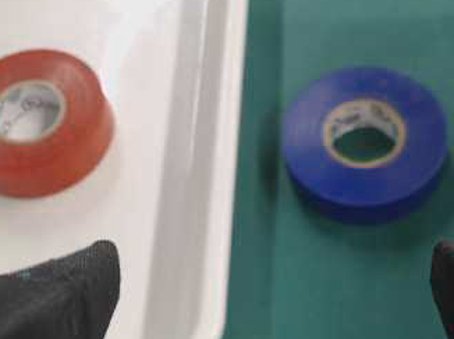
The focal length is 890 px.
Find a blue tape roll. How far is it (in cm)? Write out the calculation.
Position in the image: (376, 192)
Edge pixels: (283, 145), (446, 145)
Span in the image = 446 - 283 = 163 px
Physical span ≈ 7.2 cm
Depth = focal length · physical span / span in the image = 890 · 7.2 / 163 = 39.3 cm
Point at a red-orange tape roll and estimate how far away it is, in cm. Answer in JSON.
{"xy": [32, 122], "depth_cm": 43.1}
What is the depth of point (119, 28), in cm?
46.4
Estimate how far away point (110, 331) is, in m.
0.382
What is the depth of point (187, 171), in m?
0.418
